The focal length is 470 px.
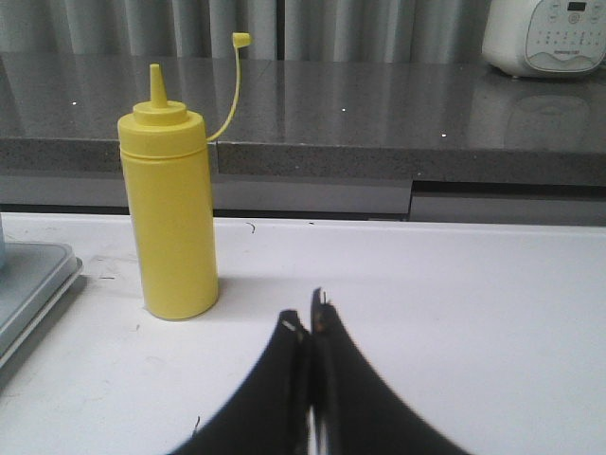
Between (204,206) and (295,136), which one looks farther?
(295,136)

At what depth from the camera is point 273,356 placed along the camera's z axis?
88 millimetres

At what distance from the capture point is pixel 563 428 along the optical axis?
29.9 centimetres

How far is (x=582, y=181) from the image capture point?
51.5cm

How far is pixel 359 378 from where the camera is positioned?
0.262ft

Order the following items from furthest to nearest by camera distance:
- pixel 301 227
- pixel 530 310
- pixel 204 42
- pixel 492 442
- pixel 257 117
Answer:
1. pixel 204 42
2. pixel 257 117
3. pixel 301 227
4. pixel 530 310
5. pixel 492 442

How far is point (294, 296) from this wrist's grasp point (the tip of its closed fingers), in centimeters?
31.1

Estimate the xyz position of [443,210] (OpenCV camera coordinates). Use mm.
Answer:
(171, -7, 557)

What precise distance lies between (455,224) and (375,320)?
8.37 inches

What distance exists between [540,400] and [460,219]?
27.3 centimetres

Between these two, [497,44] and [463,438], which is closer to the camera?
[463,438]

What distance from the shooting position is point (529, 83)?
855mm

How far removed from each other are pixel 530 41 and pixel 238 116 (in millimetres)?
551

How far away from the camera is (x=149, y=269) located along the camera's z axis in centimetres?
37.2

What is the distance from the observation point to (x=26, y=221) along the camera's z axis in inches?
21.37

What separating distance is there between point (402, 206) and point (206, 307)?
0.897ft

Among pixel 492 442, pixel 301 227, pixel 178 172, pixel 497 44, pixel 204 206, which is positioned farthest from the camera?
pixel 497 44

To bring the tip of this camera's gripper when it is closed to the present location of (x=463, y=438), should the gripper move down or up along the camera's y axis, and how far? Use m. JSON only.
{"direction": "down", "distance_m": 0.106}

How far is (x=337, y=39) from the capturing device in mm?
1049

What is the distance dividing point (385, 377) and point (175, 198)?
0.657 feet

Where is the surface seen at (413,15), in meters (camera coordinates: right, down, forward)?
(0.251, -0.446, 1.043)

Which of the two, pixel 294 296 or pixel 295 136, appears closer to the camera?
pixel 294 296

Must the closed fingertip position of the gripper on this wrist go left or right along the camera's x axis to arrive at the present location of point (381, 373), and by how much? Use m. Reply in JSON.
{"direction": "right", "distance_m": 0.056}

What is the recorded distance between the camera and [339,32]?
1.04 m

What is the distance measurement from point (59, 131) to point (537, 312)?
53.4 cm

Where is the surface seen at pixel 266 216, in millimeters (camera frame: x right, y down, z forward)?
(-42, 0, 572)

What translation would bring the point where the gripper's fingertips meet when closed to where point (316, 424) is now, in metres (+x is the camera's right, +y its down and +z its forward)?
(0.000, 0.011, -0.019)
